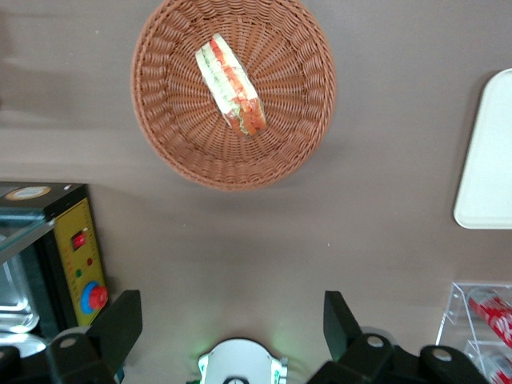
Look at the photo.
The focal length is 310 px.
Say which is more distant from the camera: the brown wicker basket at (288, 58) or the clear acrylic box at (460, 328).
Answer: clear acrylic box
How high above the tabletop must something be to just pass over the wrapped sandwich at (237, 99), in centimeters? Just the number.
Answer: 12.7
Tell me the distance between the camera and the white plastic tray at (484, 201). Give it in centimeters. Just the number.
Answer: 53.8
